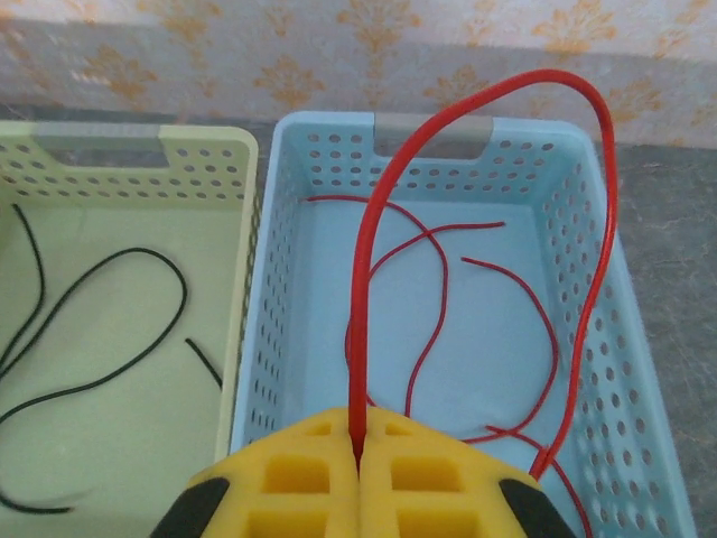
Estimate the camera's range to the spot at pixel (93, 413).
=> 27.9 centimetres from the camera.
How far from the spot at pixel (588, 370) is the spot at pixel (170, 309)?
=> 28.2 centimetres or so.
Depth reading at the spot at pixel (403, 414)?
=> It's roughly 28.8 centimetres from the lens.
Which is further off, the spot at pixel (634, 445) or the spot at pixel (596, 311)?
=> The spot at pixel (596, 311) is the farther one.
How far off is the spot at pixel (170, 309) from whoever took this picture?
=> Estimated at 31.0 centimetres.
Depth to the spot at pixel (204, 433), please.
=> The spot at pixel (204, 433) sits about 27.7 centimetres away.
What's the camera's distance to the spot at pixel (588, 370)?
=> Roughly 27.1 centimetres.
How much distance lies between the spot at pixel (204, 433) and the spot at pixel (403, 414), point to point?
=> 12.8 centimetres or so.
